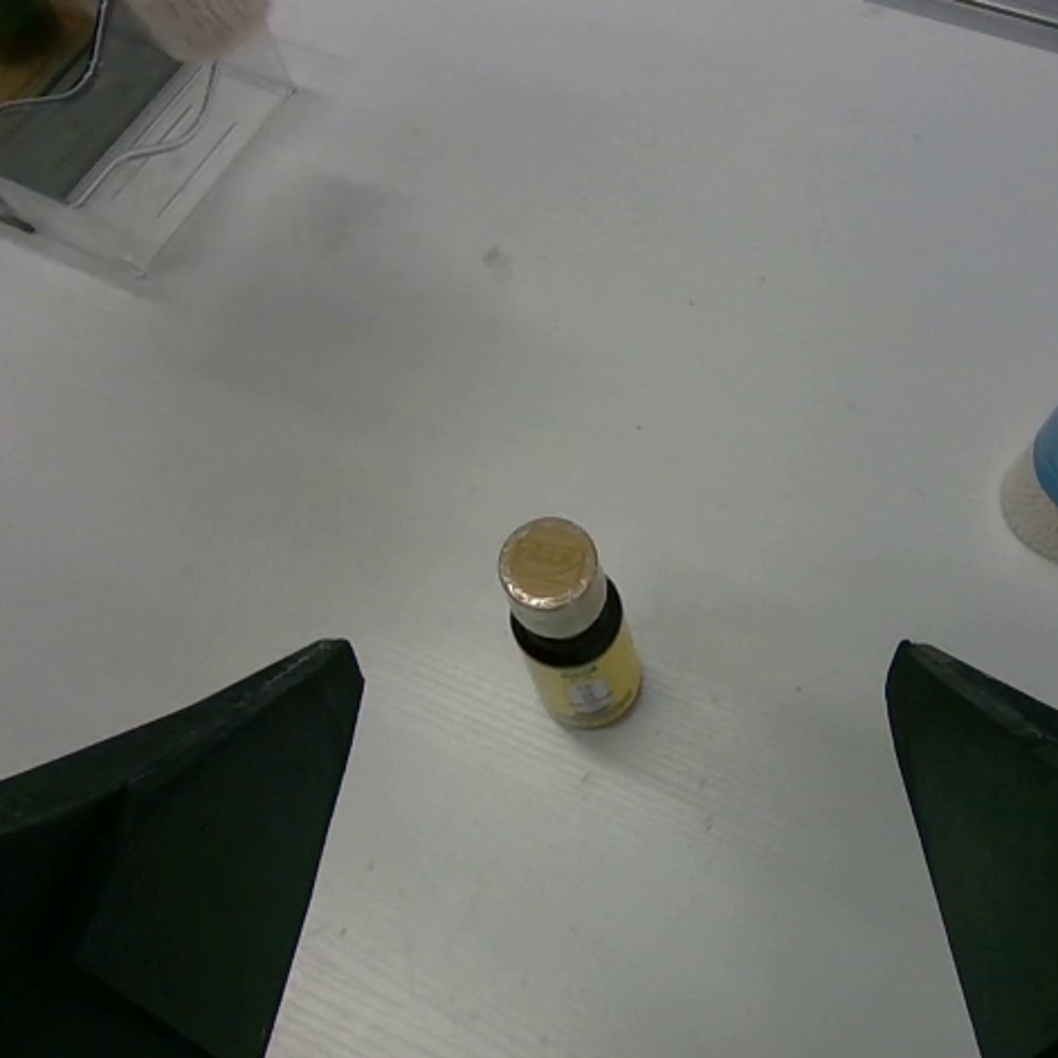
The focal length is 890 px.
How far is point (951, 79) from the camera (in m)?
0.497
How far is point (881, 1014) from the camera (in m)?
0.328
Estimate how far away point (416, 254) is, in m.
0.471
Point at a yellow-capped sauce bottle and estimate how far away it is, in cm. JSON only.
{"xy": [567, 612], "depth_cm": 24.3}
